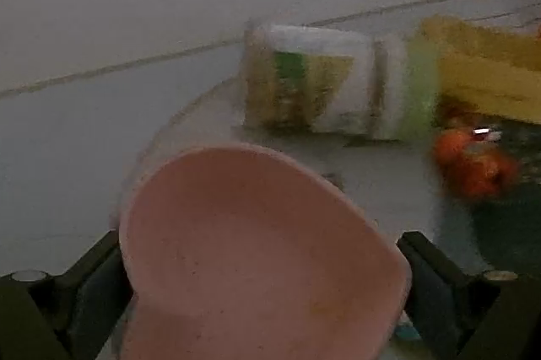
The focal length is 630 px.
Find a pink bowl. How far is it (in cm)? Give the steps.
Pixel: (254, 283)
Endpoints: (129, 280), (410, 280)
Apparent size = 410 - 129 = 281 px
True size ≈ 5.3 cm
Distance = focal length · true size / apparent size = 630 · 5.3 / 281 = 11.9 cm
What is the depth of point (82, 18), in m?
0.316
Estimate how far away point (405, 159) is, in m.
0.266
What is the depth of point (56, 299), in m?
0.098
